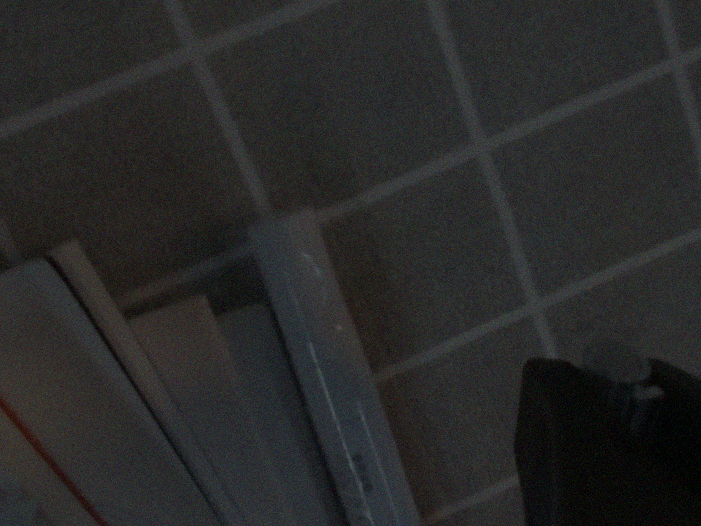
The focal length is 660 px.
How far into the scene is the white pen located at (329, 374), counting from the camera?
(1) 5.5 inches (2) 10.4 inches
1
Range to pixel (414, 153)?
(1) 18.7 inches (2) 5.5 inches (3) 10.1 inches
2
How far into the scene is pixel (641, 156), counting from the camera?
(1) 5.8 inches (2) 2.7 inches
1
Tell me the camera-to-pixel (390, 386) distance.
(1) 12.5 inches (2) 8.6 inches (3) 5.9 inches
3
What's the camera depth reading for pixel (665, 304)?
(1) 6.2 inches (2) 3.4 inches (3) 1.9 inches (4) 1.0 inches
1
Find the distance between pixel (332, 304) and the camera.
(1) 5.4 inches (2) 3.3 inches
1
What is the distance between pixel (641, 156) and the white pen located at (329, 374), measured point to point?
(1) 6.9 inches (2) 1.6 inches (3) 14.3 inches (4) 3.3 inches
4
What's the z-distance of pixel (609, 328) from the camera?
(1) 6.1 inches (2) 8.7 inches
1
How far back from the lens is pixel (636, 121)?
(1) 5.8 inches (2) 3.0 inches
1
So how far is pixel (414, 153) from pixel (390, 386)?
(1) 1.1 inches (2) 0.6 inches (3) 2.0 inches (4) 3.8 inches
3
